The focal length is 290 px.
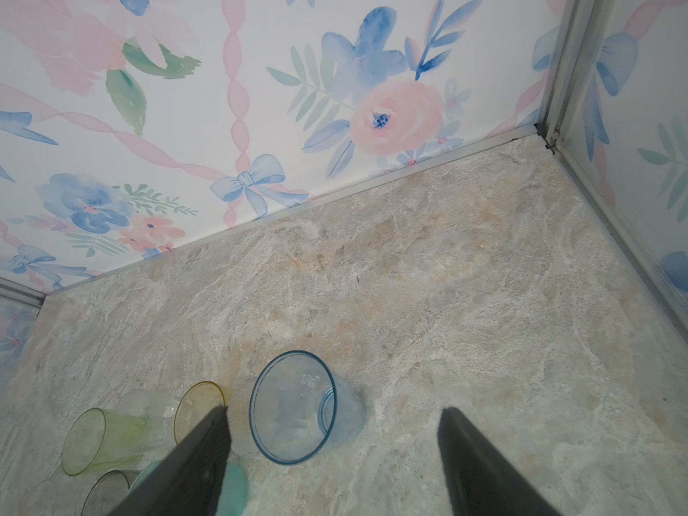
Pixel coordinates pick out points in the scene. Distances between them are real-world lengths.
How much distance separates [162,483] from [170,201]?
0.576 meters

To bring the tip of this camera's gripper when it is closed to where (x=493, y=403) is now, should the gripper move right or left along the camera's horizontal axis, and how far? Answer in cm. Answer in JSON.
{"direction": "right", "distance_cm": 16.5}

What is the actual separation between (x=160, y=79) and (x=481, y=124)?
48.5cm

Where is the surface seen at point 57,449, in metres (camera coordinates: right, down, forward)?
(-0.500, 0.312, 0.494)

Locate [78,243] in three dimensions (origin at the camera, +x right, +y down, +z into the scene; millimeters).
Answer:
(-557, -29, 595)

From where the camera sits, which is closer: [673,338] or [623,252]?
[673,338]

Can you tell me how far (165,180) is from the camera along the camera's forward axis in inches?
19.85

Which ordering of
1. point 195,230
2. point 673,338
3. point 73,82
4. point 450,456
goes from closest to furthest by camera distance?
point 450,456
point 673,338
point 73,82
point 195,230

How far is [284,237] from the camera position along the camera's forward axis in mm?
542

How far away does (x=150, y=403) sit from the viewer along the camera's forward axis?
47.6 centimetres

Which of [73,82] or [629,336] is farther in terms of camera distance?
[73,82]

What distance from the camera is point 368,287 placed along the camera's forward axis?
43.6 cm

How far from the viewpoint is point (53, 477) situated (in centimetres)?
47.2

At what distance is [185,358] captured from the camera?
49.1 centimetres

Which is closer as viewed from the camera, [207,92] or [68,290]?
[207,92]

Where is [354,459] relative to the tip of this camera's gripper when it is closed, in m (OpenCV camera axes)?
(0.013, 0.170, 0.246)

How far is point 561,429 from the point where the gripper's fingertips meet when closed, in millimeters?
315

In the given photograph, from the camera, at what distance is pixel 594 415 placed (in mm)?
291

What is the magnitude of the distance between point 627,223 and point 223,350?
2.019ft

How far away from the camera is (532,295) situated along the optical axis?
1.173ft

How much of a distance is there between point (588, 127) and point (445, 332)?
0.353 m

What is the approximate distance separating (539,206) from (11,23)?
26.82 inches

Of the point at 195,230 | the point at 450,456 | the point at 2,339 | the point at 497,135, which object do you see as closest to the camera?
the point at 450,456

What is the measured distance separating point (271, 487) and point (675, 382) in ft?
1.447

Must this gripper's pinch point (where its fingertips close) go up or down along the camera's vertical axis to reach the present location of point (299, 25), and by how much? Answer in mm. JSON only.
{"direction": "up", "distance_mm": 320}

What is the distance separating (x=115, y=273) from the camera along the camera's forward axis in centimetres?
67.1

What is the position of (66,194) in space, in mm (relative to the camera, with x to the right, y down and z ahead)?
(-492, -105, 503)
